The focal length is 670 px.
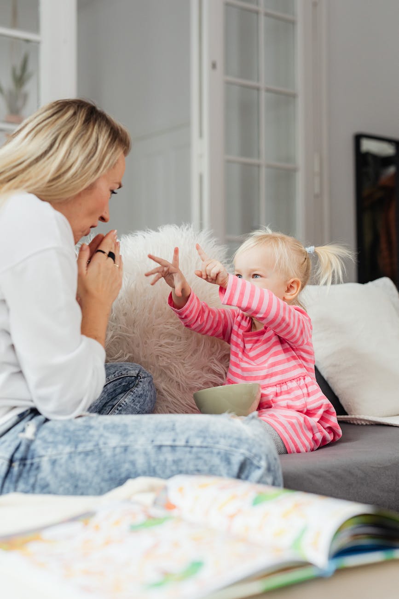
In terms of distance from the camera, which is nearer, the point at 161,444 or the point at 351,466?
the point at 161,444

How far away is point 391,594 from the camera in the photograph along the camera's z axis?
2.40 ft

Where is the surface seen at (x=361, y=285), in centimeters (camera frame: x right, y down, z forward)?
(52, -4, 214)

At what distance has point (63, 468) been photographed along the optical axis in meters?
1.02

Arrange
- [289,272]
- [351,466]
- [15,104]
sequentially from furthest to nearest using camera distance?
[15,104], [289,272], [351,466]

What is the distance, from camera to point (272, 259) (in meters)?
1.66

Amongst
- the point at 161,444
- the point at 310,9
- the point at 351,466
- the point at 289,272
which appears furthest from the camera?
the point at 310,9

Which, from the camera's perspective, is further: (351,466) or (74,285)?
(351,466)

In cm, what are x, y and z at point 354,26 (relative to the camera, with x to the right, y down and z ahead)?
(97, -172, 421)

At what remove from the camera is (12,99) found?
2.95 metres

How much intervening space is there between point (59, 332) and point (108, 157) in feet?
1.25

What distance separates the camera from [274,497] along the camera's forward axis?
79 centimetres

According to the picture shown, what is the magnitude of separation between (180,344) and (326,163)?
106 inches

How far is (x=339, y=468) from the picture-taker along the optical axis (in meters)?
1.35

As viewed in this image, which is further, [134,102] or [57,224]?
[134,102]

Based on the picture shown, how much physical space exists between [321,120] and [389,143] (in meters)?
0.59

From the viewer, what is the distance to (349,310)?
6.64 feet

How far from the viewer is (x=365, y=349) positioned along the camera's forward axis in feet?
6.45

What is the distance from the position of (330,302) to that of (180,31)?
3075 millimetres

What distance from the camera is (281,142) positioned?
13.1 feet

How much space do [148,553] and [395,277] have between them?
387 cm

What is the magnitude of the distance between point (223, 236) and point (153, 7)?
1.97m

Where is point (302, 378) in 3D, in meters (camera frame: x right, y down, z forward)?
(0.24, 0.19, 1.59)
